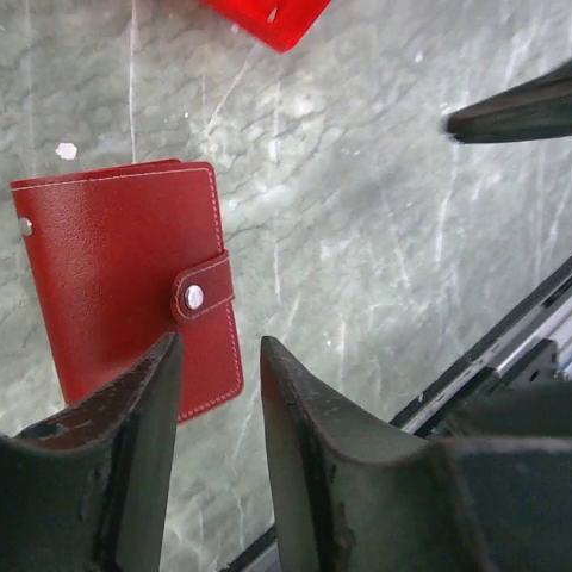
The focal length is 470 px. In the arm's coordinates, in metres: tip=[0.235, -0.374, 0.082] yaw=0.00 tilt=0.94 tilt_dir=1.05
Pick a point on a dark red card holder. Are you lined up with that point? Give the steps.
Dark red card holder: pixel (129, 256)
Spot straight below the gripper: (168, 328)
Gap right in the image ≈ -0.016 m
Gap up in the image ≈ 0.028 m
Image right, in the arm's axes = (cos(yaw), sin(yaw)) = (cos(0.00), sin(0.00)) = (1.000, 0.000)
Image up, in the arm's axes = (-sin(yaw), cos(yaw)) = (0.000, 1.000)
Move = gap right × image right + gap up × image up = -0.016 × (1.000, 0.000) + 0.028 × (0.000, 1.000) = (-0.016, 0.028) m
Goal = tip + move = (0.235, -0.374) + (-0.016, 0.028) = (0.219, -0.346) m
Distance to move = √((-0.016)² + 0.028²) = 0.032 m
Lined up (within 0.02 m)? 0.032 ≥ 0.02, so no
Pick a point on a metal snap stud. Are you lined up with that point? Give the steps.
Metal snap stud: pixel (193, 294)
Spot straight below the gripper: (168, 328)
Gap right in the image ≈ 0.009 m
Gap up in the image ≈ 0.013 m
Image right, in the arm's axes = (cos(yaw), sin(yaw)) = (cos(0.00), sin(0.00)) = (1.000, 0.000)
Image up, in the arm's axes = (-sin(yaw), cos(yaw)) = (0.000, 1.000)
Move = gap right × image right + gap up × image up = 0.009 × (1.000, 0.000) + 0.013 × (0.000, 1.000) = (0.009, 0.013) m
Goal = tip + move = (0.235, -0.374) + (0.009, 0.013) = (0.244, -0.361) m
Distance to move = √(0.009² + 0.013²) = 0.016 m
Lined up (within 0.02 m)? 0.016 < 0.02, so yes
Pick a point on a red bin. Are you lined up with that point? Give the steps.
Red bin: pixel (278, 23)
Spot straight below the gripper: (168, 328)
Gap right in the image ≈ 0.041 m
Gap up in the image ≈ 0.119 m
Image right, in the arm's axes = (cos(yaw), sin(yaw)) = (cos(0.00), sin(0.00)) = (1.000, 0.000)
Image up, in the arm's axes = (-sin(yaw), cos(yaw)) = (0.000, 1.000)
Move = gap right × image right + gap up × image up = 0.041 × (1.000, 0.000) + 0.119 × (0.000, 1.000) = (0.041, 0.119) m
Goal = tip + move = (0.235, -0.374) + (0.041, 0.119) = (0.276, -0.255) m
Distance to move = √(0.041² + 0.119²) = 0.126 m
Lined up (within 0.02 m)? 0.126 ≥ 0.02, so no
